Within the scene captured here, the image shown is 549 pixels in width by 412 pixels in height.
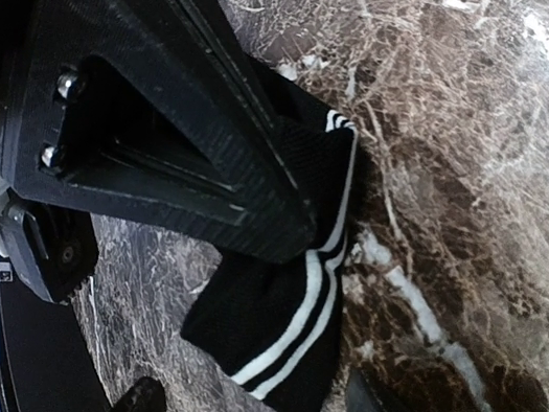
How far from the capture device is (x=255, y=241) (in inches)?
3.24

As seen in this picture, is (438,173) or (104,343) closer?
(438,173)

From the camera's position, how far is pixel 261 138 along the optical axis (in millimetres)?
72

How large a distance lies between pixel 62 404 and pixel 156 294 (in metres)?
0.14

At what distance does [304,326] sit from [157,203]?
5.0cm

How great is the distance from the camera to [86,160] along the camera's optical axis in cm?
8.2

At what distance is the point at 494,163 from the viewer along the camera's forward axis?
7.9 cm

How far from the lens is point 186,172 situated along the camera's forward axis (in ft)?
0.29

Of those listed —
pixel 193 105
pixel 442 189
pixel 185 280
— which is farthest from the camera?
pixel 185 280

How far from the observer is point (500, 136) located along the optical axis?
0.08 m

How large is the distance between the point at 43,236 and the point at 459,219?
0.427ft

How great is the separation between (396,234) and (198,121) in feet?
0.21

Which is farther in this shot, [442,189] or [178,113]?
[442,189]

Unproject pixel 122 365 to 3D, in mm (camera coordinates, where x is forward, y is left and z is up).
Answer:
(220, 105, -113)

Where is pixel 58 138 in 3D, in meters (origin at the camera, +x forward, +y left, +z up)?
(0.067, 0.047, 0.015)

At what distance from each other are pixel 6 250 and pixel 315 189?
12.1 cm

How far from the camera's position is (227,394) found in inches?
5.58

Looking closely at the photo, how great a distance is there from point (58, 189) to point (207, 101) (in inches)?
1.81

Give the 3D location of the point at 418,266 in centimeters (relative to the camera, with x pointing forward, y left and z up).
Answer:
(9.2, -3.9, -1.6)

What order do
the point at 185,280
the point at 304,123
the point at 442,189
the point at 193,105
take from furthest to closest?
the point at 185,280, the point at 304,123, the point at 442,189, the point at 193,105

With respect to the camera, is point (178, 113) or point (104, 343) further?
point (104, 343)

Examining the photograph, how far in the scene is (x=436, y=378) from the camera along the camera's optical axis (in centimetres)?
8.4

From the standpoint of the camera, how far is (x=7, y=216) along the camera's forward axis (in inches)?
3.95
